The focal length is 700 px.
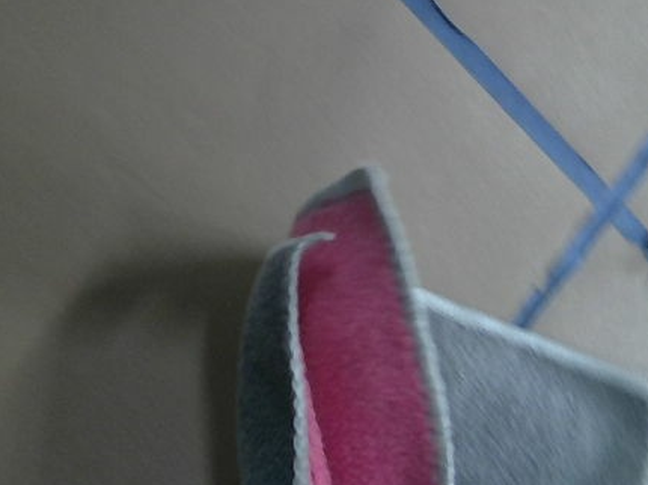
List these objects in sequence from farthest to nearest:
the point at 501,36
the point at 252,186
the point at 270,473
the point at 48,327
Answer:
the point at 501,36 → the point at 252,186 → the point at 48,327 → the point at 270,473

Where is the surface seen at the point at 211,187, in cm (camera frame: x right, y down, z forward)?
(-3.7, -1.8, 23.1)

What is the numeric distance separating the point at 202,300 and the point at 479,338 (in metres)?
0.104

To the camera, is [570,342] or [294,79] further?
[570,342]

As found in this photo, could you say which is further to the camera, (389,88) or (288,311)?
(389,88)

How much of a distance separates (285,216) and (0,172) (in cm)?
8.8

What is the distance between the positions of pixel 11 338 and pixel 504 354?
0.171 m

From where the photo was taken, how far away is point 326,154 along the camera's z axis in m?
0.243

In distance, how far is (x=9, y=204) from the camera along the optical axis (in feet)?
0.694

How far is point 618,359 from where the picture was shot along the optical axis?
0.925 ft

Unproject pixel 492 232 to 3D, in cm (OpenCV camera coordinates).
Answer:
(6.3, -0.4, 26.4)

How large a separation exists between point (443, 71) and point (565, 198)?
0.070 metres

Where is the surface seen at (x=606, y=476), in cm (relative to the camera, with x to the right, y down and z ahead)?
(11.4, 9.4, 27.7)

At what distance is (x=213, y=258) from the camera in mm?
230

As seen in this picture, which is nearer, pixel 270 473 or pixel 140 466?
pixel 270 473

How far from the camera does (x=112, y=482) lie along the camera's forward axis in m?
0.219

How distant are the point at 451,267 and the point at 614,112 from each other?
9.6cm

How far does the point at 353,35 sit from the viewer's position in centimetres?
24.7

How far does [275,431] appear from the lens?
18.1 centimetres

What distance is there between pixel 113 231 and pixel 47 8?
7.0cm

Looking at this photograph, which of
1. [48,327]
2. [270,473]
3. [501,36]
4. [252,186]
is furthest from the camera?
[501,36]

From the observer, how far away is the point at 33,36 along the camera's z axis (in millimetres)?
215

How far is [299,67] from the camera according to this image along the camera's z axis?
0.241 metres
